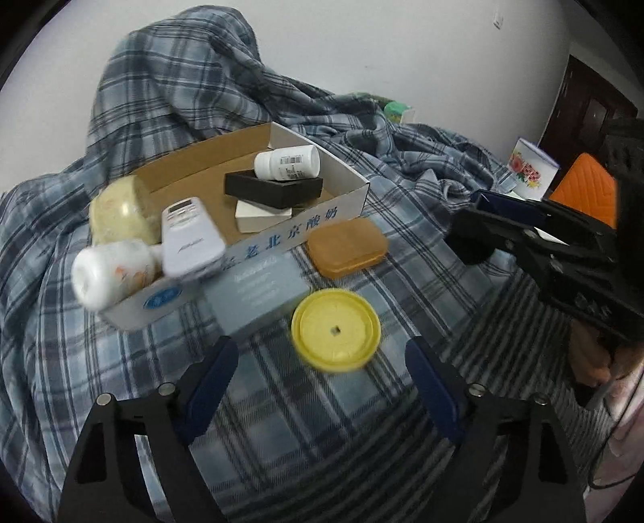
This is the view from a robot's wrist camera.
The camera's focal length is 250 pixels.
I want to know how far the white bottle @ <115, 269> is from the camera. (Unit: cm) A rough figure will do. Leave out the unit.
11

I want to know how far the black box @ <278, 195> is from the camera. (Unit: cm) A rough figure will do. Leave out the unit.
19

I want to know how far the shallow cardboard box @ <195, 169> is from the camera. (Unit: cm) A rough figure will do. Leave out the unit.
26

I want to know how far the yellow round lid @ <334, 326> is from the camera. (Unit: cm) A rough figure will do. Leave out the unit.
16

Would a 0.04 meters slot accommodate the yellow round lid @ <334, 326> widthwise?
no

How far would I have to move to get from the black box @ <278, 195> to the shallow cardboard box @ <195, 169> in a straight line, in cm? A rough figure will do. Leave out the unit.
16

